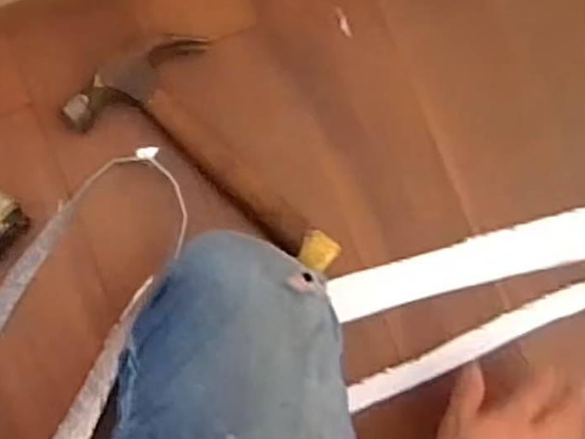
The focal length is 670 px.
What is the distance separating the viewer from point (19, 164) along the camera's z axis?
23.46 inches

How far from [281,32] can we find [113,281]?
0.310 meters

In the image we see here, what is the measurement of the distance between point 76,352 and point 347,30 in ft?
1.384

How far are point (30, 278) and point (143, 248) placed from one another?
11.2 centimetres

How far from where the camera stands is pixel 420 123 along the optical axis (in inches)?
28.75

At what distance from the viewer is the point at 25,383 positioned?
0.584 meters

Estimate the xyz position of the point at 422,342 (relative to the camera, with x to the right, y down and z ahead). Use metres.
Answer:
(0.122, 0.122, 0.719)

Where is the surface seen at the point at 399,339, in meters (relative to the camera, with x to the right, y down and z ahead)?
(0.099, 0.118, 0.711)

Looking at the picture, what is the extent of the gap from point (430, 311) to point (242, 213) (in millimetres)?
215

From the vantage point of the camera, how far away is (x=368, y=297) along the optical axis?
689mm

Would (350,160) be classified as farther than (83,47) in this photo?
Yes

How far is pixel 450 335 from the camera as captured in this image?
0.730m

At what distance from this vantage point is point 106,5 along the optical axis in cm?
62.4

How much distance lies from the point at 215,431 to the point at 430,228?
35.7cm

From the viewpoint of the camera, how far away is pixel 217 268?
49.1cm

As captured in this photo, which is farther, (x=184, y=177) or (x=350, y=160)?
(x=350, y=160)

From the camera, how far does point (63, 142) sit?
1.984ft

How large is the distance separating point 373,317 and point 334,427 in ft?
0.712

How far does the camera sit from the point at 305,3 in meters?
0.702

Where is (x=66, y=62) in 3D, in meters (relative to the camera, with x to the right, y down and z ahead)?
(-0.219, -0.154, 0.621)
